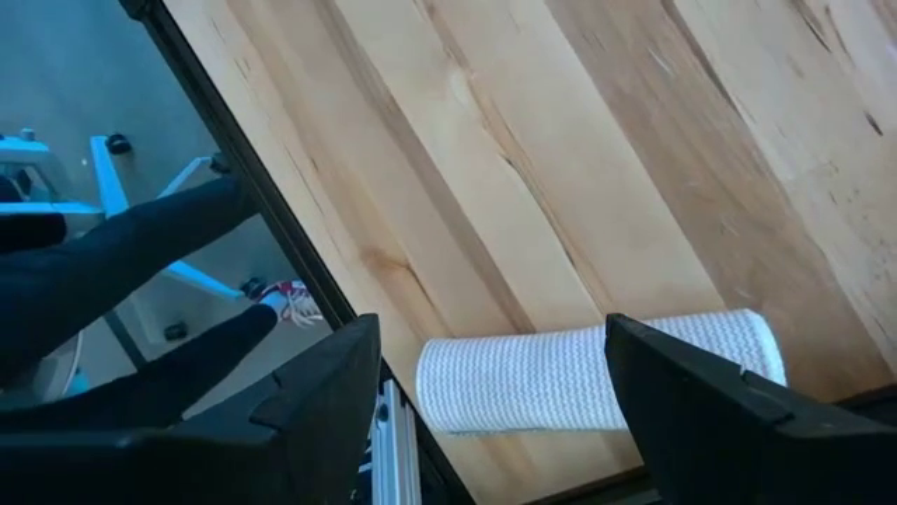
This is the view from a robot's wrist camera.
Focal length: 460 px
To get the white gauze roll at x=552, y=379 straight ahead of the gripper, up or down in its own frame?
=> Down.
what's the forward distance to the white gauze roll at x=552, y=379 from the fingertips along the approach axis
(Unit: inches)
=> Approx. 3.1 inches.
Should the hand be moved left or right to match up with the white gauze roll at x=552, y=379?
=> Right.
